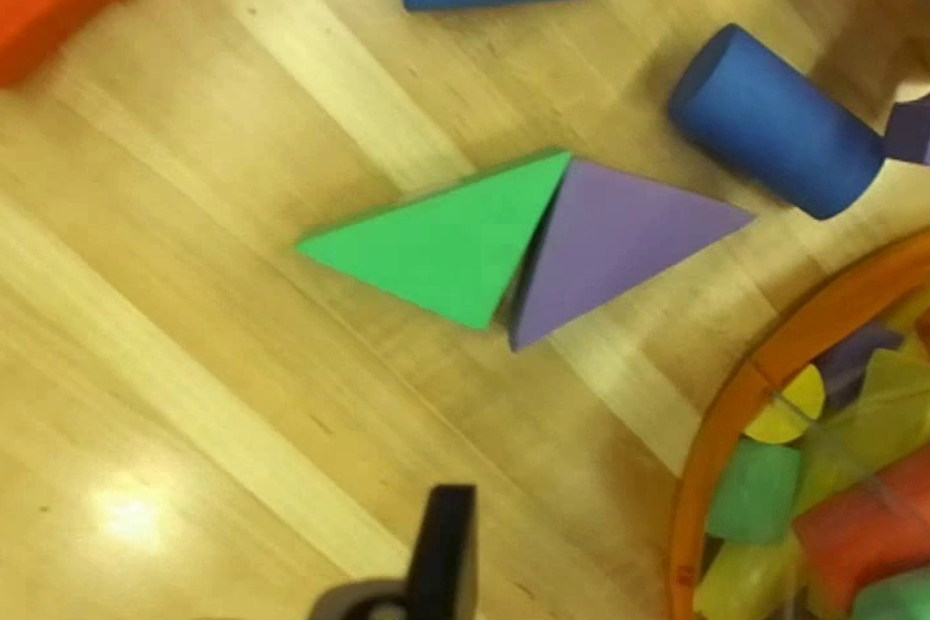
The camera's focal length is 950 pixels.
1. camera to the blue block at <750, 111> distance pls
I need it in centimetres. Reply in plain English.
I'd say 33.5 cm.
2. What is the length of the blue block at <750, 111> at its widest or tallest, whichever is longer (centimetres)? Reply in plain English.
I make the blue block at <750, 111> about 7.8 cm.
